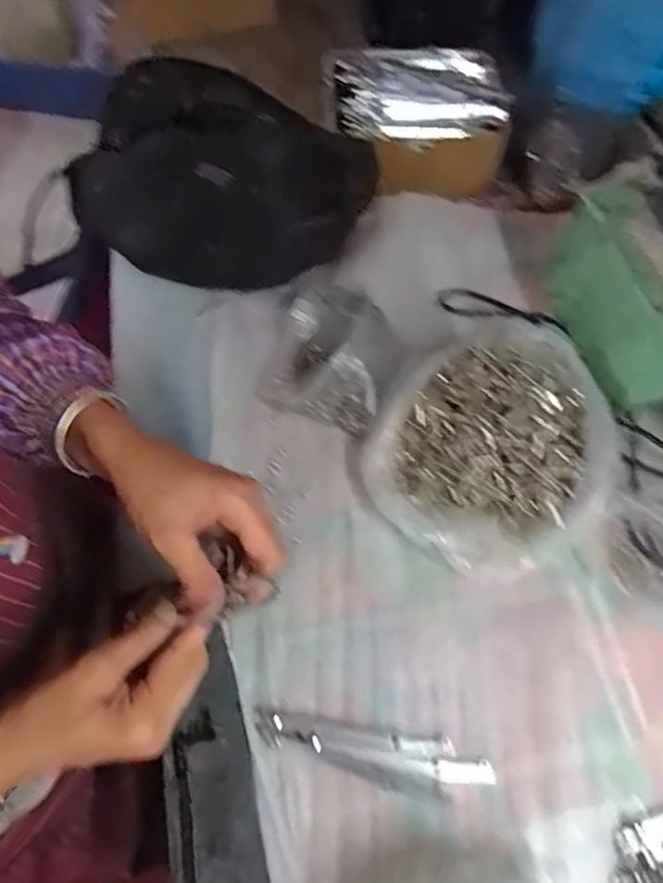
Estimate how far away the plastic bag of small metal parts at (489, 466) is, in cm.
43.4
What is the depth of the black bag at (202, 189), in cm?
46.8
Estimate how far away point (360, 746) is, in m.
0.36
